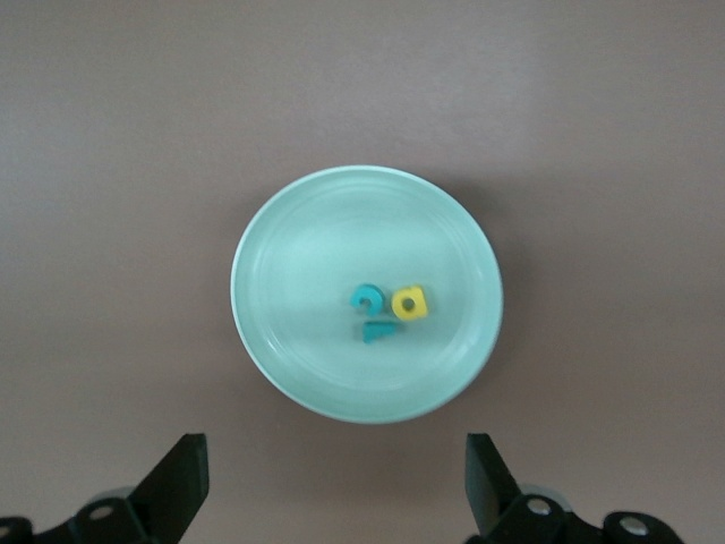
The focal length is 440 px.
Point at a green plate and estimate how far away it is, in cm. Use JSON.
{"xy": [348, 227], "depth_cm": 32.6}
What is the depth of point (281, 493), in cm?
40.8
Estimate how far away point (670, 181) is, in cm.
30.1
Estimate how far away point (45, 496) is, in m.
0.438
